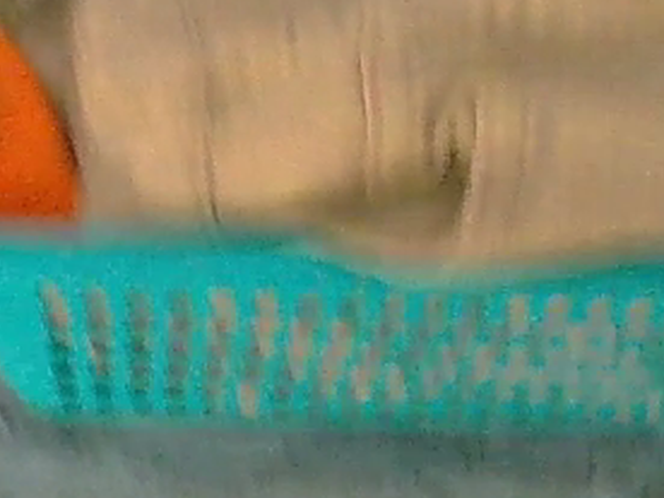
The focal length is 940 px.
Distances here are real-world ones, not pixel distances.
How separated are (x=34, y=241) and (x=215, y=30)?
0.071m

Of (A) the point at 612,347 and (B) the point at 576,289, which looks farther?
(A) the point at 612,347

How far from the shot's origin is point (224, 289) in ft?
0.677

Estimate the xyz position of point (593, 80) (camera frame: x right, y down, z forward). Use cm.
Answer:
(5.5, -3.6, 21.8)

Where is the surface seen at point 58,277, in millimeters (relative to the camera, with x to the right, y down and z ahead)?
(-59, 6, 199)

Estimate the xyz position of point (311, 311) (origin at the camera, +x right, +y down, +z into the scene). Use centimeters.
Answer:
(-0.6, 1.6, 23.9)

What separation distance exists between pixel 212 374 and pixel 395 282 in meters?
0.082

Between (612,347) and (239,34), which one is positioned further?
(612,347)

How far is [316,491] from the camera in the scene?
0.285 meters

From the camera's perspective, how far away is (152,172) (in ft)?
0.702

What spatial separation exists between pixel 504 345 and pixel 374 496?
64 mm

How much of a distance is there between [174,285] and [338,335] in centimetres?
6.0

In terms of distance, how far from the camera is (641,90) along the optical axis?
217mm

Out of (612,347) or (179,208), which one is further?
(612,347)

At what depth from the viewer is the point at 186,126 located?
215mm

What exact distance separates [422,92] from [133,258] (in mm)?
72

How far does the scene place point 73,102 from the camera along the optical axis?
0.238m

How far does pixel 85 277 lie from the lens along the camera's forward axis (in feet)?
0.653

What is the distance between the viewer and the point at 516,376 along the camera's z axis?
0.918ft

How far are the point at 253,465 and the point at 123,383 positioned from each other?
0.169 feet

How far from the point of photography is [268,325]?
0.240m
